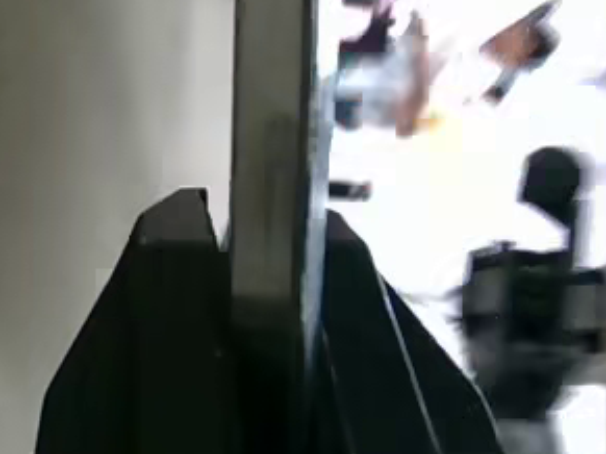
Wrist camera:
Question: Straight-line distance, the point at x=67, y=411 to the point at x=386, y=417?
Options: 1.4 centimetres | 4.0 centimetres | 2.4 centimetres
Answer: 2.4 centimetres

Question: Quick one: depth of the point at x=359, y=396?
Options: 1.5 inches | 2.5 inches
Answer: 2.5 inches

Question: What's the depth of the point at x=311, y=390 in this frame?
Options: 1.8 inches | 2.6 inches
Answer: 2.6 inches

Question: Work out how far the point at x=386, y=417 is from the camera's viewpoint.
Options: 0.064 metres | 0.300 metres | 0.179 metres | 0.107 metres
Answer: 0.064 metres

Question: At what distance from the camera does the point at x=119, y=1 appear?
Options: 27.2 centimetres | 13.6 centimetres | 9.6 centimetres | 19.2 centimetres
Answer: 19.2 centimetres

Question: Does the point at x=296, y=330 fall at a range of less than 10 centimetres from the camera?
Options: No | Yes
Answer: Yes

